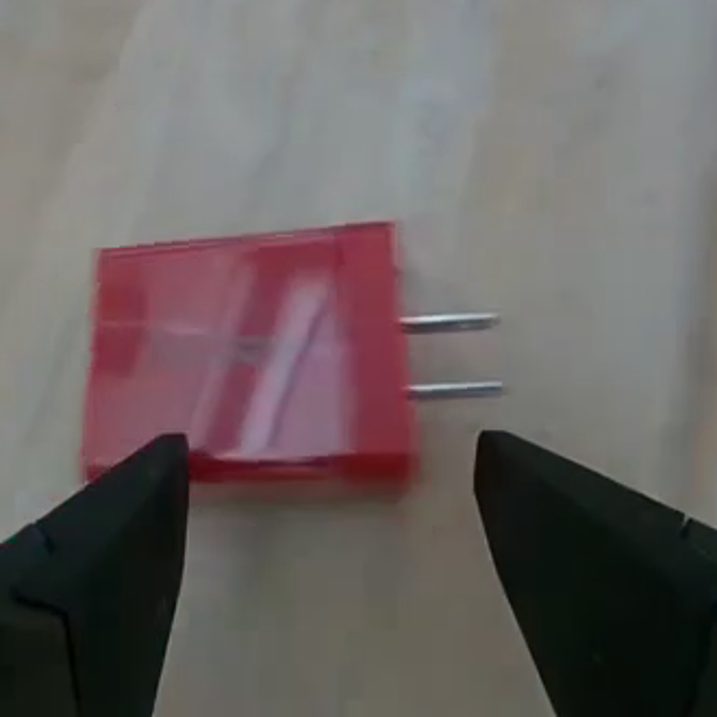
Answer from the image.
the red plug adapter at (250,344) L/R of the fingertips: left
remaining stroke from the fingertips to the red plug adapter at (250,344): 1.7 cm
